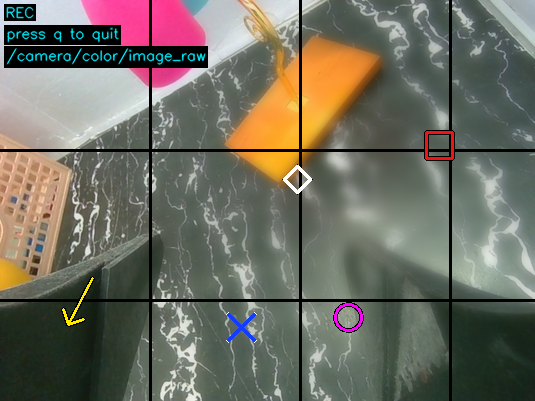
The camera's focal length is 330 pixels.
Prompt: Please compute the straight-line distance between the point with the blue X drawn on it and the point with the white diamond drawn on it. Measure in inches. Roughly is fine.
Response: About 8 inches.

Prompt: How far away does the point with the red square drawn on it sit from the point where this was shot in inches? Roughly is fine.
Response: About 14 inches.

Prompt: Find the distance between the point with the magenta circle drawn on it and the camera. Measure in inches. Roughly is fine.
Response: About 13 inches.

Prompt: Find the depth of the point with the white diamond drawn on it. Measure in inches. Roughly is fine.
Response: About 17 inches.

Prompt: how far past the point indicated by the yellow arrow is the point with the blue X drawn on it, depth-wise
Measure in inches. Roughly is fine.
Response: About 12 inches.

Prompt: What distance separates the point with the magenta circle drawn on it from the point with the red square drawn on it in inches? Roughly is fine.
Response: About 8 inches.

